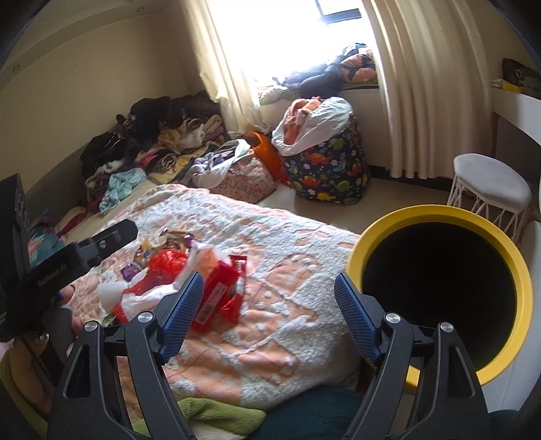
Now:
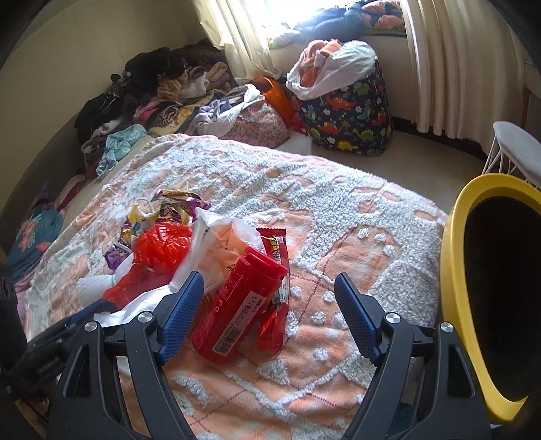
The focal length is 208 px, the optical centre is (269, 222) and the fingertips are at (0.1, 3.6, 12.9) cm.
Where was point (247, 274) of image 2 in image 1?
[218, 273]
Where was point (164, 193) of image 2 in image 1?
[169, 231]
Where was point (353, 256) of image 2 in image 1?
[286, 271]
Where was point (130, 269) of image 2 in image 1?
[144, 276]
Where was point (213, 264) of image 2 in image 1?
[200, 270]
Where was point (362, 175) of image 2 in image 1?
[306, 221]
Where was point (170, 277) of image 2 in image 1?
[172, 281]
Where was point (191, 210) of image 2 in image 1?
[188, 243]
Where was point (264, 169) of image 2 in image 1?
[239, 219]
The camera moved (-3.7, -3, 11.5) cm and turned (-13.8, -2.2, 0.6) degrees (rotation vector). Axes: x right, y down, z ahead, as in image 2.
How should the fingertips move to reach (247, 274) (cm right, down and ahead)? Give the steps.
Match in image 1: (218, 273)
Lens distortion: small
Without the rotation = (218, 273) rotated by (13.8, 2.2, -0.6) degrees = (228, 222)
Shift in y = 222 - 274 = -52 px
Pixels from centre = 222 - 222 = 0 px
Depth = (focal length × move down - pixels from centre × move ahead) / shift = (208 × (-3) - 0 × 11.5) / (-52) = (-624 - 0) / (-52) = -624 / (-52) = 12.0 cm
Right of the camera = (x - centre x) × depth / focal length = (247 - 269) × 12.0 / 208 = -1.3 cm
Down from the camera = (y - centre y) × depth / focal length = (274 - 222) × 12.0 / 208 = 3.0 cm
Offset = (right, down, depth) - fingertips = (-1.3, 3.0, 12.0) - (0.1, 3.6, 12.9) = (-1.4, -0.6, -0.9) cm
If I closed now, would that point be between the fingertips? yes
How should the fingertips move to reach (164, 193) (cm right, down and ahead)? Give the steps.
Match in image 1: (169, 231)
Lens distortion: too large to triangulate
Depth ≈ 24.3 cm
Right of the camera ≈ -13.5 cm
Down from the camera ≈ -3.6 cm
Offset = (right, down, depth) - fingertips = (-13.5, -3.6, 24.3) - (0.1, 3.6, 12.9) = (-13.6, -7.2, 11.4) cm
If I closed now, would that point be between the fingertips? no
